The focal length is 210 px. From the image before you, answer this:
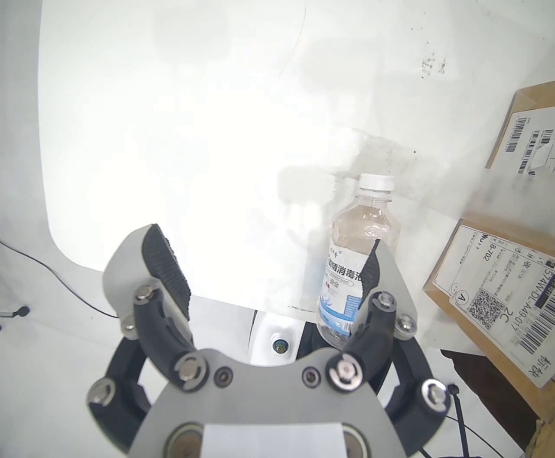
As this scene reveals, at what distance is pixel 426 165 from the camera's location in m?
0.206

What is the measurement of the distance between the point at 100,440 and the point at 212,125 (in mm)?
2756

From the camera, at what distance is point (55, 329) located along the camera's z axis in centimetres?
121.1

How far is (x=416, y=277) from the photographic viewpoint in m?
0.250

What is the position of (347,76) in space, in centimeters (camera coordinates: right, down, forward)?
(7.3, -14.4, 18.6)

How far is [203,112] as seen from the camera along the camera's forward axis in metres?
0.206

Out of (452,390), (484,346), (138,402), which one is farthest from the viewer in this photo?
(452,390)

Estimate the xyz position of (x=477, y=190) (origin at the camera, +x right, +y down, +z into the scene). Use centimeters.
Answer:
(22.2, -4.3, 20.6)

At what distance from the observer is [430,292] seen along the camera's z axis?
23.8cm

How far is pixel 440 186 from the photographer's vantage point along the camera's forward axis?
8.34 inches

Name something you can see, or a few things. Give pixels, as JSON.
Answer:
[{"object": "plastic bottle", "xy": [359, 260]}]

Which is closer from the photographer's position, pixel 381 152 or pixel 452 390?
pixel 381 152

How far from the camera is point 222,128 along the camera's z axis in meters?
0.210

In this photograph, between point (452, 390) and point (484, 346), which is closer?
point (484, 346)

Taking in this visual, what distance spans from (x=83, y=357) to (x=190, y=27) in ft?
6.200

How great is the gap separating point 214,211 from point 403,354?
0.697 feet

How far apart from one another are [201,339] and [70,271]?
787 mm

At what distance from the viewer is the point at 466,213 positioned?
0.215 metres
